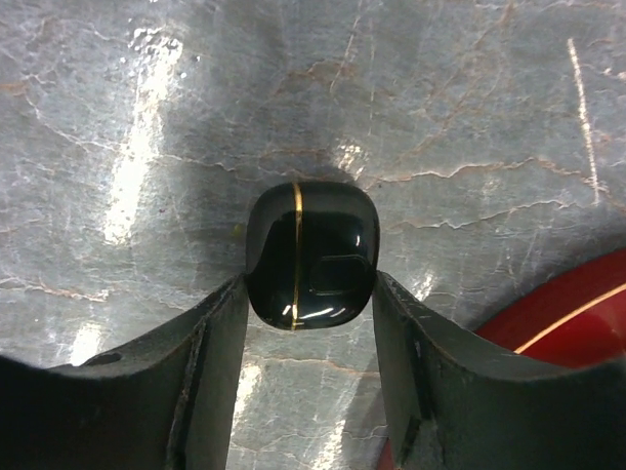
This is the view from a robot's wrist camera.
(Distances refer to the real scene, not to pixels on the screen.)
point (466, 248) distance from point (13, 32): 16.6 centimetres
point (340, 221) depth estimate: 12.8 centimetres
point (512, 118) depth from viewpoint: 14.3 centimetres
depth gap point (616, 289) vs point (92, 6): 4.0 centimetres
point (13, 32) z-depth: 10.8 centimetres
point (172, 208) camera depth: 13.6 centimetres
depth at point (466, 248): 16.3 centimetres
